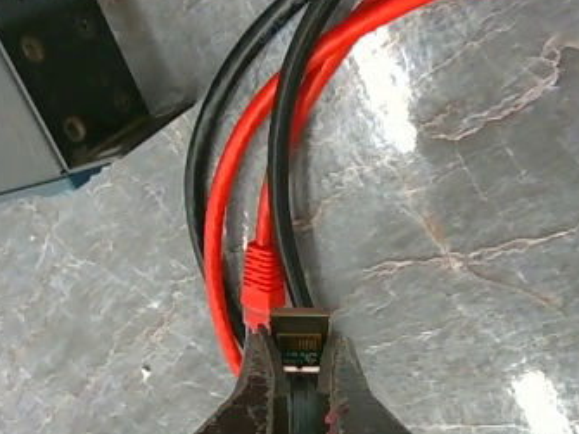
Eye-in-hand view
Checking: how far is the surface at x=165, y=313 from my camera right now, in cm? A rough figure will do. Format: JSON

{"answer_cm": 27}

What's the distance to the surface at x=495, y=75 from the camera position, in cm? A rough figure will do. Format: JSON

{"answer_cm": 18}

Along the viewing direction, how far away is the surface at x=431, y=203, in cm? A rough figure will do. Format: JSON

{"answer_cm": 20}

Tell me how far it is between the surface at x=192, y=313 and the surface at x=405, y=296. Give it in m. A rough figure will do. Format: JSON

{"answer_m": 0.09}

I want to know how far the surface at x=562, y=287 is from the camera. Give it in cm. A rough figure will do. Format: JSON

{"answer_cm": 20}

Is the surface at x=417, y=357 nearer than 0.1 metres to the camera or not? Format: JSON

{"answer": false}

